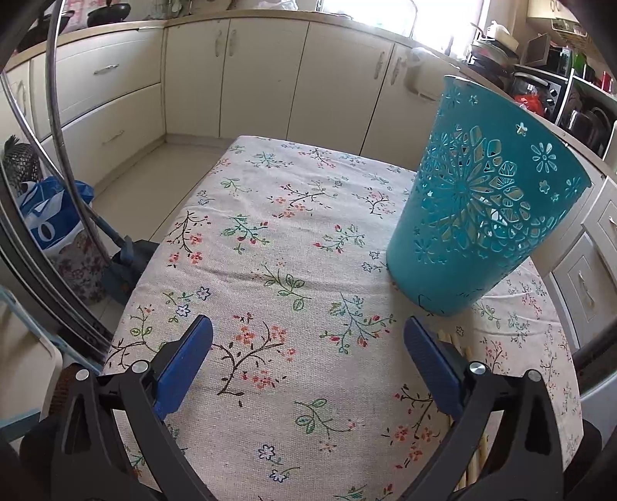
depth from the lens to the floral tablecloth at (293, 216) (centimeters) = 21.5
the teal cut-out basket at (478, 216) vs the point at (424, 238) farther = point at (424, 238)
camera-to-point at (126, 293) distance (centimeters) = 46.8
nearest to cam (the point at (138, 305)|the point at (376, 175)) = point at (138, 305)
